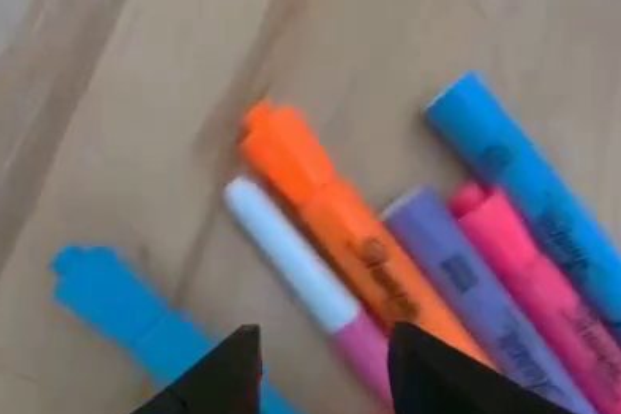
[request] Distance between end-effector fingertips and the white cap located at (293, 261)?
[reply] 31 millimeters
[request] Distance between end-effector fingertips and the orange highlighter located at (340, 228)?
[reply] 37 millimeters
